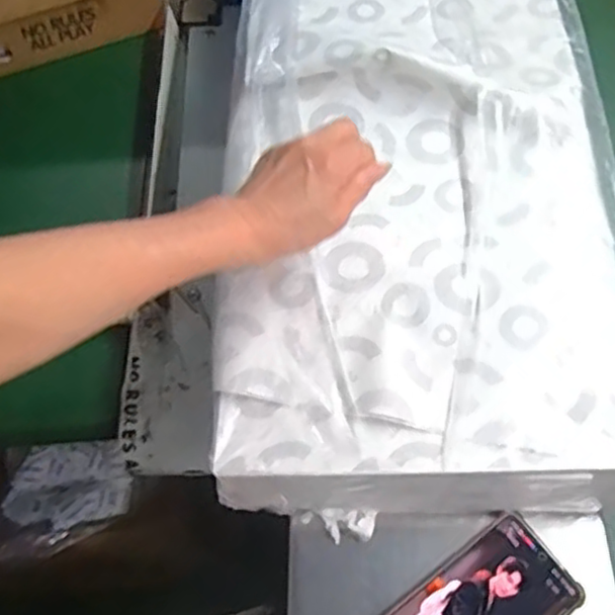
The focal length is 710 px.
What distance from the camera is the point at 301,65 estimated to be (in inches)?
24.48

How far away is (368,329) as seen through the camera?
521 millimetres

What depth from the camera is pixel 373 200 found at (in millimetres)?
577

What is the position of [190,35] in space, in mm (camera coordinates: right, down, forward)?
(-149, -350, 916)

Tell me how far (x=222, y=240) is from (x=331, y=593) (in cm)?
27.5

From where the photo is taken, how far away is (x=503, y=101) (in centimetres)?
58.5

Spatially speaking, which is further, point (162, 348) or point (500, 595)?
point (162, 348)

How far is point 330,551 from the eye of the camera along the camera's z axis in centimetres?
53.3

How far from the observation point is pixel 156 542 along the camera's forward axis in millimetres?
969

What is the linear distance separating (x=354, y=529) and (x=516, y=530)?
119mm

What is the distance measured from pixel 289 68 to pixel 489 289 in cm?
26.9

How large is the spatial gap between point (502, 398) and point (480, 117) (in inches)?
9.69

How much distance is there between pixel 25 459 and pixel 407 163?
0.670m

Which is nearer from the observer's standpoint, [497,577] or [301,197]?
[301,197]

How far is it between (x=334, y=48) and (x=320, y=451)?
14.02 inches

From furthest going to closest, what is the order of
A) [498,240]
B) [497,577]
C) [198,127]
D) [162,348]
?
[198,127] > [162,348] > [498,240] > [497,577]

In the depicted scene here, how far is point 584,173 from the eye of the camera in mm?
558

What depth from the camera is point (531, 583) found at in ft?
1.618

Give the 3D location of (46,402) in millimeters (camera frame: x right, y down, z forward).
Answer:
(-259, 94, 720)

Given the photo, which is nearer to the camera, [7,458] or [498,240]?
[498,240]

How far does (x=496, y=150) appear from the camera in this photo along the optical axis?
22.90 inches

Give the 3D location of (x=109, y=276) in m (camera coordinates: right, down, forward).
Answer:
(-0.106, -0.017, 0.388)

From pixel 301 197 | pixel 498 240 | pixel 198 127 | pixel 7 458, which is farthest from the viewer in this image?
pixel 7 458
